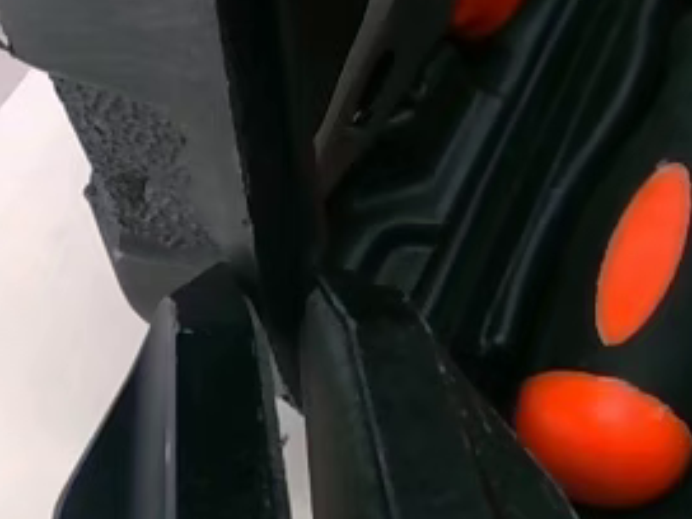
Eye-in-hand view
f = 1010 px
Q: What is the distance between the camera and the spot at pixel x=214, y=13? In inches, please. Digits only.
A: 2.8
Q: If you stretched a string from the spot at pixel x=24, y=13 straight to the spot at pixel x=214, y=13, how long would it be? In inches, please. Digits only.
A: 0.8
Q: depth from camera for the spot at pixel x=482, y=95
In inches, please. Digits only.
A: 6.0
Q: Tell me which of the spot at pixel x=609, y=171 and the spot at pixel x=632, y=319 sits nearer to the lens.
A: spot at pixel x=632, y=319
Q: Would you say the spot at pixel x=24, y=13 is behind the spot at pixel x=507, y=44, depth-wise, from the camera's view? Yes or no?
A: No
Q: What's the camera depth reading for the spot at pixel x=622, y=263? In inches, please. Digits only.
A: 5.4
